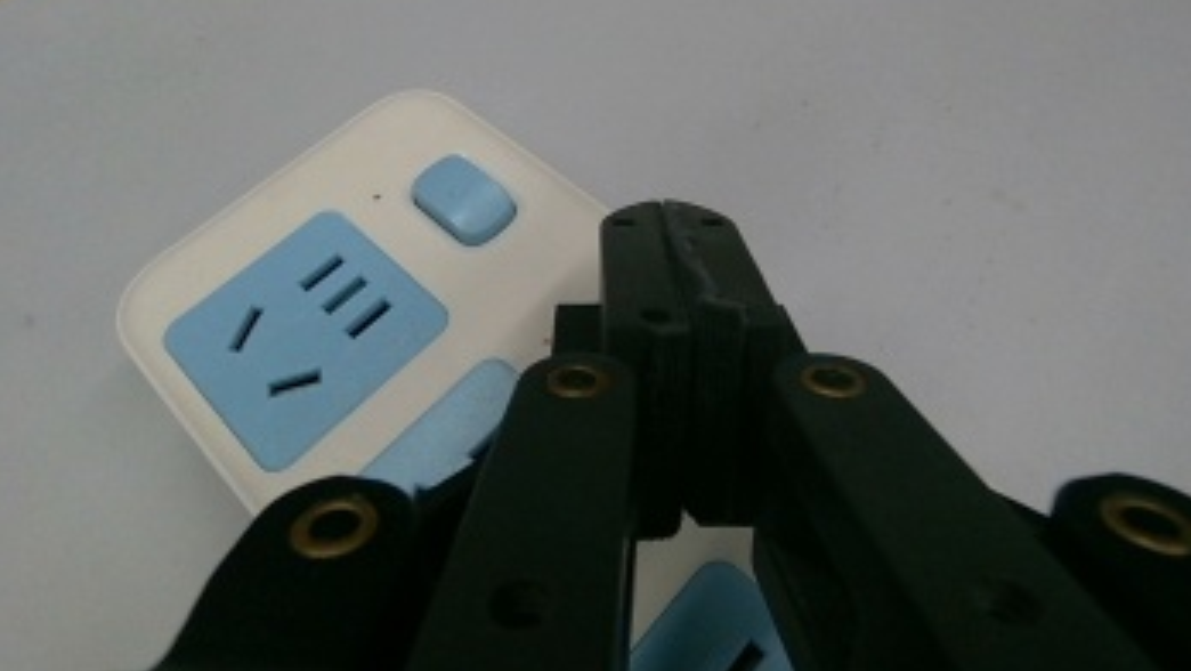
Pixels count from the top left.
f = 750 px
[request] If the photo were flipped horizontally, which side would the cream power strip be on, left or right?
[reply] Right
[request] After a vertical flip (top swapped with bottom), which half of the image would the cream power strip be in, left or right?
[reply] Left
